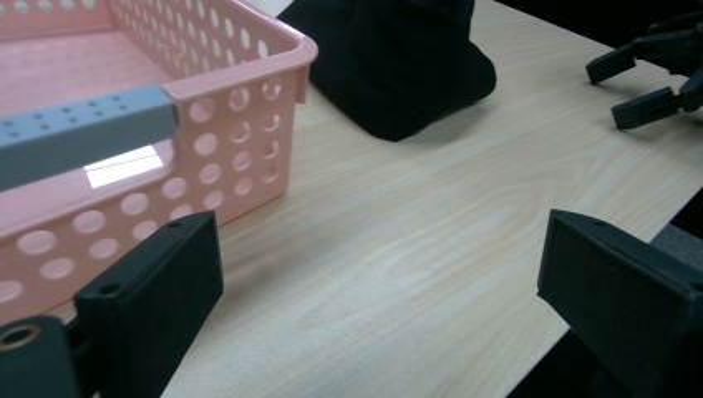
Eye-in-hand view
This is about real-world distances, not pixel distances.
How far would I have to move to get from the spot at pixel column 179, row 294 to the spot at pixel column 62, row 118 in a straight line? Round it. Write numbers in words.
six centimetres
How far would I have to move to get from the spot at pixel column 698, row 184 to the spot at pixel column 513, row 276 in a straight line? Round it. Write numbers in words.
twenty centimetres
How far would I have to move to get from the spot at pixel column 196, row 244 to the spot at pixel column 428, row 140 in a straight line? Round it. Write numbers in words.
twenty-one centimetres
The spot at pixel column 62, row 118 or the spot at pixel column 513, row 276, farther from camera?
the spot at pixel column 513, row 276
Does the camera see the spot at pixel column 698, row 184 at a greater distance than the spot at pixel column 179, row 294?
yes
